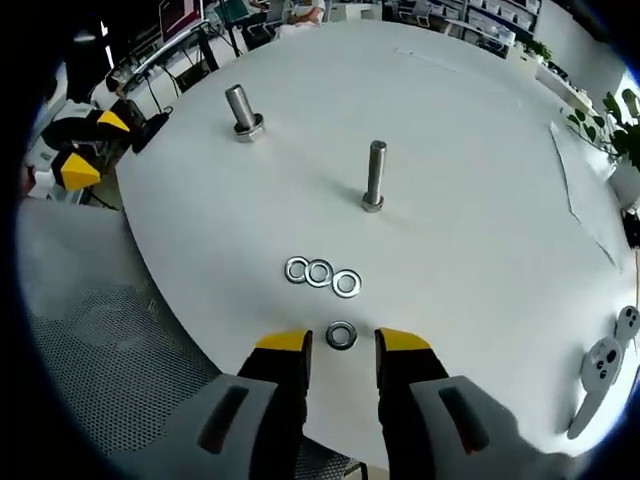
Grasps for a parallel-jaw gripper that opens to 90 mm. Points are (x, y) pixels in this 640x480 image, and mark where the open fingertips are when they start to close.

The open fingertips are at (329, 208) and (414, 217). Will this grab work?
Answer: No

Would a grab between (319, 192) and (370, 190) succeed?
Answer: No

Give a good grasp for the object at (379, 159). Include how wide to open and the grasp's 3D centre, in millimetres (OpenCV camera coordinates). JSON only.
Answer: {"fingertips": [[350, 182], [398, 180]], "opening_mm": 32, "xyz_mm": [25, -37, 133]}

